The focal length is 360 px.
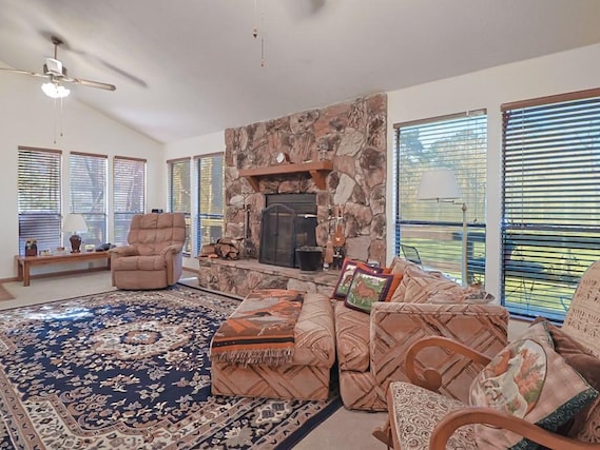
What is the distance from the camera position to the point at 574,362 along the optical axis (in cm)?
109

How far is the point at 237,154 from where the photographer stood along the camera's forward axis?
222 inches

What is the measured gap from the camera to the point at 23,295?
477cm

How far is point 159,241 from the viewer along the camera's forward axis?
5.70 m

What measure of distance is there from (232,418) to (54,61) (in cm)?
407

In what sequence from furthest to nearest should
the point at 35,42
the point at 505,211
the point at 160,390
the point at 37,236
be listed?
the point at 37,236, the point at 35,42, the point at 505,211, the point at 160,390

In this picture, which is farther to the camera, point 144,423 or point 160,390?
point 160,390

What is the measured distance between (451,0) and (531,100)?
3.69 ft

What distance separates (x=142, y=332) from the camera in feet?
11.0

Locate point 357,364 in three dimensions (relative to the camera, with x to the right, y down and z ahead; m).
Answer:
(0.35, 0.84, 2.13)

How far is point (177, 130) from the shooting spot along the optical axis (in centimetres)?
641

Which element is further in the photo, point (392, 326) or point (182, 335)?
point (182, 335)

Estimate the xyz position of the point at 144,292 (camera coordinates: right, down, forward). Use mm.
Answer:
(-2137, 931, 4914)

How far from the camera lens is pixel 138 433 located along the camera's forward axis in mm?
1882

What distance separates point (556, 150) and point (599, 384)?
252cm

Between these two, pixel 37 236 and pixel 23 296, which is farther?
pixel 37 236

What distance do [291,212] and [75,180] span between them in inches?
162

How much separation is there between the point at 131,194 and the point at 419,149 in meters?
5.60

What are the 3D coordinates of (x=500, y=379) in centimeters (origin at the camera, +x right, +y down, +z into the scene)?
(72, 55, 127)

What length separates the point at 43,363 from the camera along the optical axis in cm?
271

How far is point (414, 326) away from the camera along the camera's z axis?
1981 mm

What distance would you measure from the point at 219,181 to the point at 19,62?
341 cm

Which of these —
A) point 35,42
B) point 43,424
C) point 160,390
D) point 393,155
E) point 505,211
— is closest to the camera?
point 43,424
